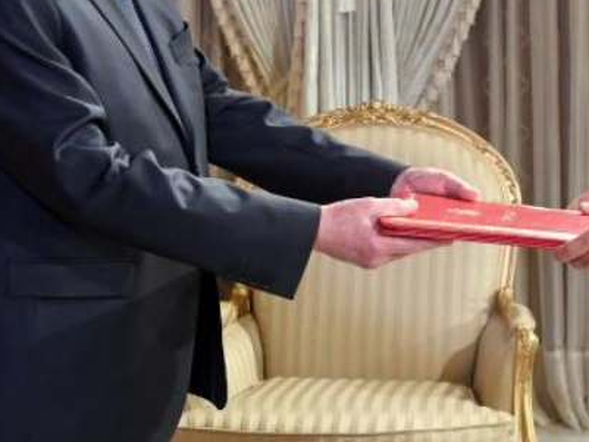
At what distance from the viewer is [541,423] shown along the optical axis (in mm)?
5159

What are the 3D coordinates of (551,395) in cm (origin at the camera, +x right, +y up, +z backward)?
(74, -51, -514)

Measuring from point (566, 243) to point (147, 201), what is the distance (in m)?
0.71

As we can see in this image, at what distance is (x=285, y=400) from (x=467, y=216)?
51.7 inches

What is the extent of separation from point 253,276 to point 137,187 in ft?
0.62

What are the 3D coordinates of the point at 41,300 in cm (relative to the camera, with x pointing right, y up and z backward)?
(-31, -10, -230)

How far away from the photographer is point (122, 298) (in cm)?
234

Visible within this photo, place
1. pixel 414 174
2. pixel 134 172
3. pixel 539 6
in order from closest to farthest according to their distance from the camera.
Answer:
pixel 134 172, pixel 414 174, pixel 539 6

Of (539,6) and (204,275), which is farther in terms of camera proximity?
(539,6)

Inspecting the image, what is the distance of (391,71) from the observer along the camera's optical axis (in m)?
4.94

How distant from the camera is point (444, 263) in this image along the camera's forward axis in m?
4.17

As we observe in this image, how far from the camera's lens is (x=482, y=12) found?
511 centimetres

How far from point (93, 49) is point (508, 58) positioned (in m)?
2.91

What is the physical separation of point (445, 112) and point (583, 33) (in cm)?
47

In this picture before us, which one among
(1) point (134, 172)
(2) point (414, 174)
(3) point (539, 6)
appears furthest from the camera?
(3) point (539, 6)

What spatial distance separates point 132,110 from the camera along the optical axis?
236 cm

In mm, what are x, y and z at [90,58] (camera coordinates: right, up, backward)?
(-257, 207, -2306)

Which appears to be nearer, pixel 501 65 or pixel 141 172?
pixel 141 172

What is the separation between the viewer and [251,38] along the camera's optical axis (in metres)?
5.07

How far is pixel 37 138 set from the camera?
221 centimetres

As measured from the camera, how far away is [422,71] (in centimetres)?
500

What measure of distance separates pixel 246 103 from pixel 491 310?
1395mm
